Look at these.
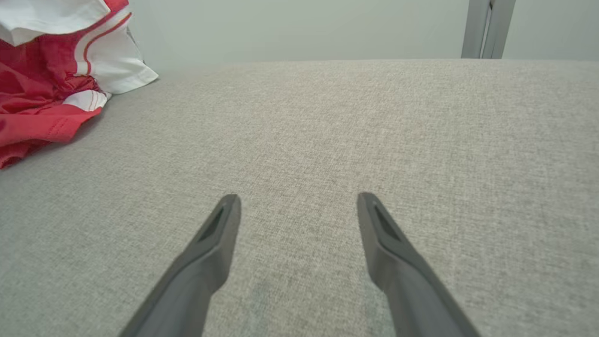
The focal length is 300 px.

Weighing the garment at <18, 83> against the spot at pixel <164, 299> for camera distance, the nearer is the spot at pixel <164, 299>.
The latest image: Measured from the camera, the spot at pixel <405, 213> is 143 mm away.
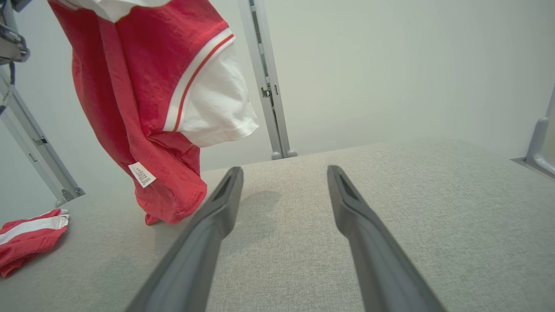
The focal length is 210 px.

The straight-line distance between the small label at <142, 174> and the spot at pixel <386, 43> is 783 mm.
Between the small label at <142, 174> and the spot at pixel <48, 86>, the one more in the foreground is the small label at <142, 174>.
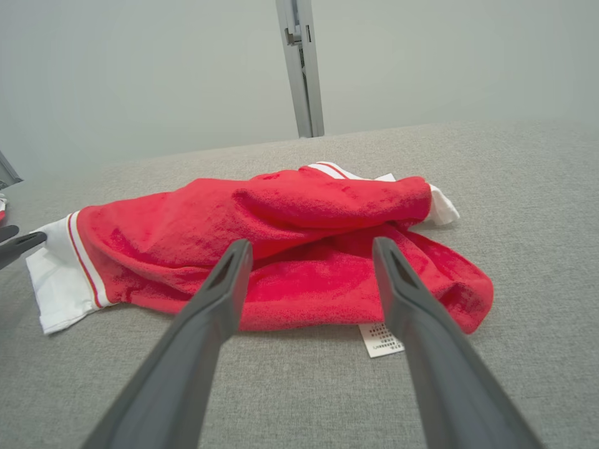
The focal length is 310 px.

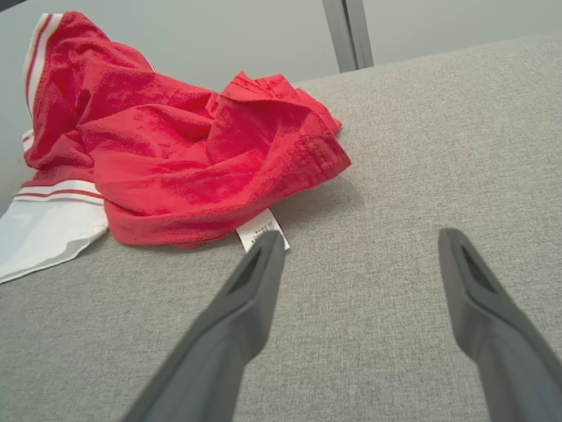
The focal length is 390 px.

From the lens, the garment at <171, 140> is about 366 mm away.
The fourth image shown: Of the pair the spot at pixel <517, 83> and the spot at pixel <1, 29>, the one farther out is the spot at pixel <1, 29>.
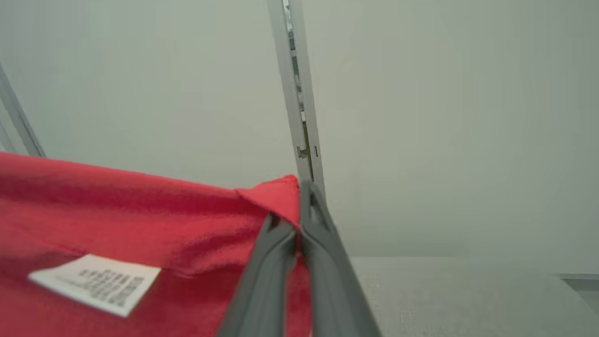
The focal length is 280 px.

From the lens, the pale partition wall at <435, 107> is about 697 mm away.
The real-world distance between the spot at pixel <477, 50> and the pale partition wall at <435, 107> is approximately 149 mm.
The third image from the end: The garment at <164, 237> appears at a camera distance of 225 mm.
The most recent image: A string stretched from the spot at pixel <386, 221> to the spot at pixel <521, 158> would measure 378 mm.
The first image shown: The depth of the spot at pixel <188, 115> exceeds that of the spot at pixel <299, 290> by 156 mm.
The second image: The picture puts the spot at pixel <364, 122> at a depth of 803 mm.
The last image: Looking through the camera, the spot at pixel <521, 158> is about 706 mm away.
